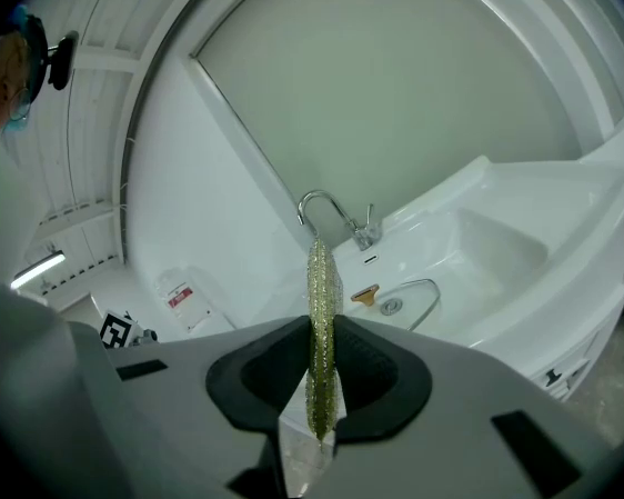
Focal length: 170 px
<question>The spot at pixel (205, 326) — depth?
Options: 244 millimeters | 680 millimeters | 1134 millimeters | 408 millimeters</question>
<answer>1134 millimeters</answer>
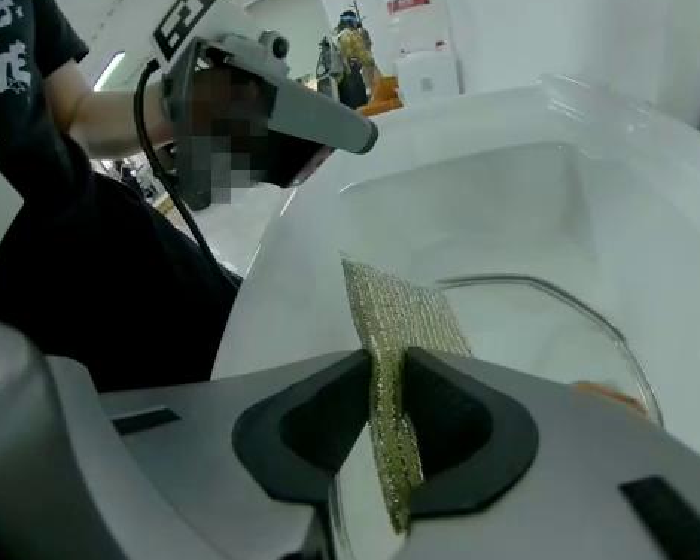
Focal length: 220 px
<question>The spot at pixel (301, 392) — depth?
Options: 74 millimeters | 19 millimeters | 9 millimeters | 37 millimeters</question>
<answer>74 millimeters</answer>
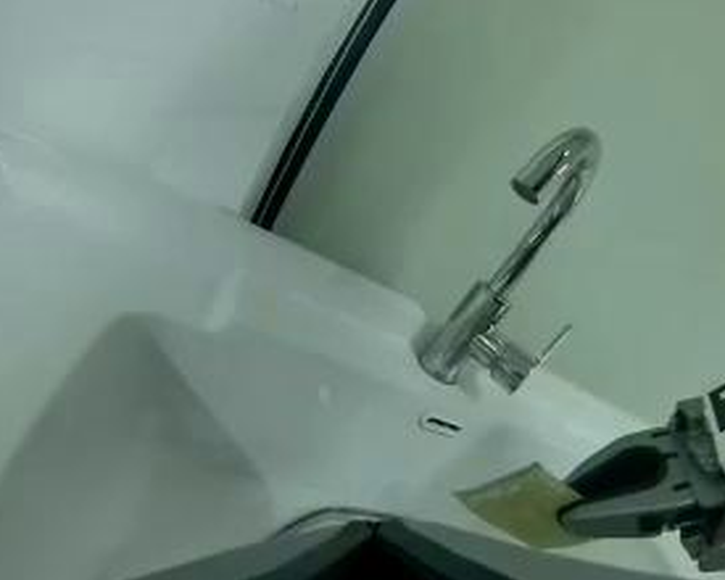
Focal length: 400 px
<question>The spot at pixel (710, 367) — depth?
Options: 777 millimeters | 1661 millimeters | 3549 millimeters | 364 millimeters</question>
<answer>777 millimeters</answer>
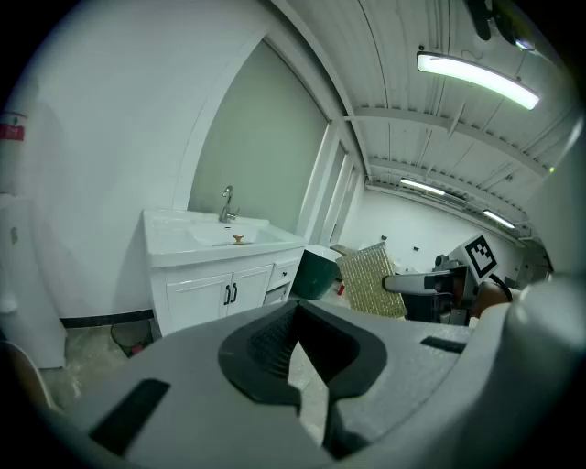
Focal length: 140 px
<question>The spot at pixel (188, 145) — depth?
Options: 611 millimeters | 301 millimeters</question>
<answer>611 millimeters</answer>
